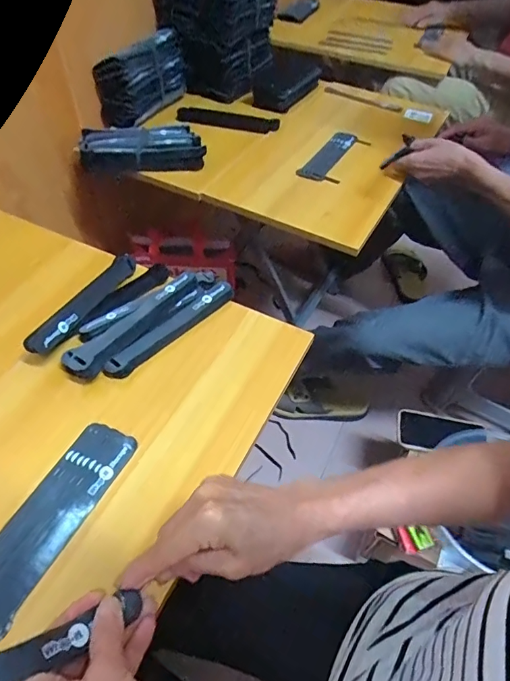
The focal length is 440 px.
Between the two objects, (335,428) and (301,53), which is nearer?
(335,428)

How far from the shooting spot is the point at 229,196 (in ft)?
4.849

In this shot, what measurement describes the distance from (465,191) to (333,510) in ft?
2.193

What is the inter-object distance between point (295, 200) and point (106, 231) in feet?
2.095

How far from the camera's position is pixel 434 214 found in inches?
34.85

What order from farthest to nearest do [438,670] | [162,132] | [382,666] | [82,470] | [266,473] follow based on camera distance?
[266,473] → [162,132] → [82,470] → [382,666] → [438,670]

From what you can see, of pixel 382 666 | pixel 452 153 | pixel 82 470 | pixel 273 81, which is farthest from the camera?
pixel 273 81

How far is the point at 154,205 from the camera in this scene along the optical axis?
94.6cm

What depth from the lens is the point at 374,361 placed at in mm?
809

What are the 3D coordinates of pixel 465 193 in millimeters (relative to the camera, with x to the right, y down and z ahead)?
(372, -259, 779)

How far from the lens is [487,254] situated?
2.976ft

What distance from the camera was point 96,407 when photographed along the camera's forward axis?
1.693 ft

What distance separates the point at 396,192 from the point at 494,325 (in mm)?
302

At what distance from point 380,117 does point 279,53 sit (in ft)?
1.909

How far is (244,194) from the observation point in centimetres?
146.5

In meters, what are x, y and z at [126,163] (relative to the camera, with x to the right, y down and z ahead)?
(-0.255, -0.350, 0.875)

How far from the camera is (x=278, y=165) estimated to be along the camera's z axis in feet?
4.249

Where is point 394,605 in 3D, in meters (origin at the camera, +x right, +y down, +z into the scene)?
(0.128, 0.242, 0.404)

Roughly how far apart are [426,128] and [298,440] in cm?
77.1

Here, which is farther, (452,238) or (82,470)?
(452,238)

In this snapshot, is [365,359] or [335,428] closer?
[365,359]

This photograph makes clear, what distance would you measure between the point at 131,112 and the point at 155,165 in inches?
5.87

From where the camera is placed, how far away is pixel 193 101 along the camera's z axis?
0.989 meters
